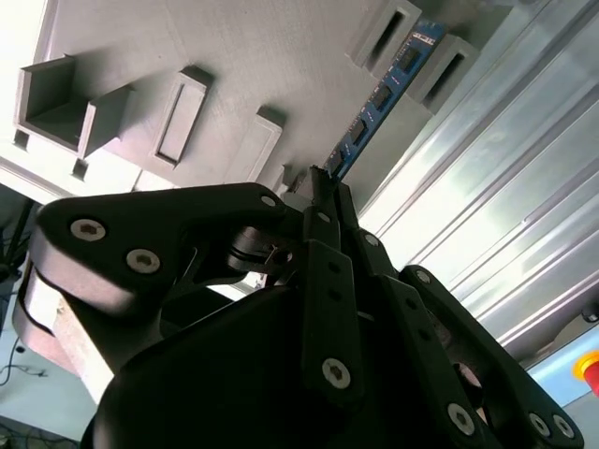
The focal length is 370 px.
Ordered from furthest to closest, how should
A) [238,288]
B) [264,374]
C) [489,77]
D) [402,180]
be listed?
[238,288], [402,180], [489,77], [264,374]

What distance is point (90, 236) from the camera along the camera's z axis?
0.074m

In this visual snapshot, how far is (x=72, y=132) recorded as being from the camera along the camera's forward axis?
204mm

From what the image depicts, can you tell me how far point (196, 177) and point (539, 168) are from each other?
0.222 m

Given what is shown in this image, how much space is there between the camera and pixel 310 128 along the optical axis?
22.3cm

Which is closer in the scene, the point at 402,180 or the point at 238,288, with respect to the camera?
the point at 402,180

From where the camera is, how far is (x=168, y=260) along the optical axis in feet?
0.255

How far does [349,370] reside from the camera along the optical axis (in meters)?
0.069

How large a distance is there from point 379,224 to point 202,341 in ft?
0.688

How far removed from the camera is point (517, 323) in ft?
1.002

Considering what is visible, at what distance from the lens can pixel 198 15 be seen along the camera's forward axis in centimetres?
19.3

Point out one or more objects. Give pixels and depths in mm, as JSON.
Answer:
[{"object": "grey plate", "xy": [216, 56], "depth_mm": 203}]

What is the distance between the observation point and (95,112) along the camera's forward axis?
7.26 inches

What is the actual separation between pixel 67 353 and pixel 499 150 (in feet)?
0.795

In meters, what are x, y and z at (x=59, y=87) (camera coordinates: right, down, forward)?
(-0.134, -0.075, 0.205)

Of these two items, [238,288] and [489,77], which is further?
[238,288]

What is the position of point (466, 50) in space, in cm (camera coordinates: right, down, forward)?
(8.0, -8.1, 17.5)

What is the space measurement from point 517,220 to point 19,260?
1188mm
